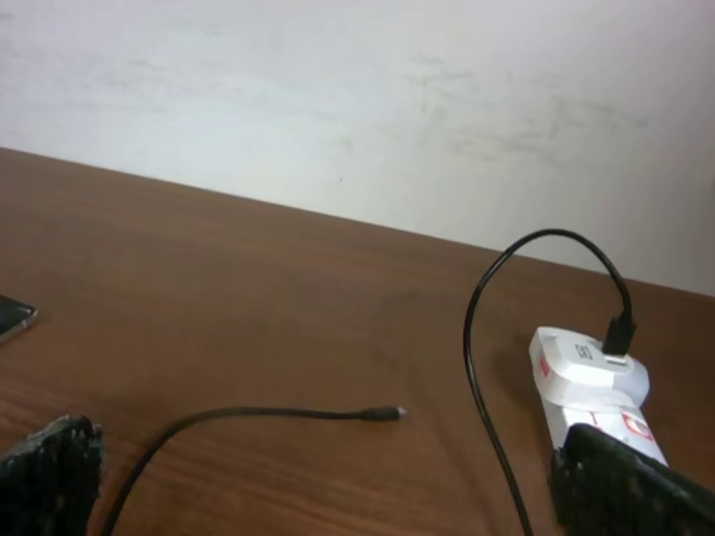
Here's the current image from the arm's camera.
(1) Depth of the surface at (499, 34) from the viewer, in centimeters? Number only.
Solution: 51.9
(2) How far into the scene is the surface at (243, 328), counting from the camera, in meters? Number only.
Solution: 0.399
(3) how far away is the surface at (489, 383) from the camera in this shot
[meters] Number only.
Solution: 0.395
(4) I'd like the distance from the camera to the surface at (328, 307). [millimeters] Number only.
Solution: 448
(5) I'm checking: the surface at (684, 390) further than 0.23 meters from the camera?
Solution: Yes
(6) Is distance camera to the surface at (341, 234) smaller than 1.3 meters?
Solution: Yes
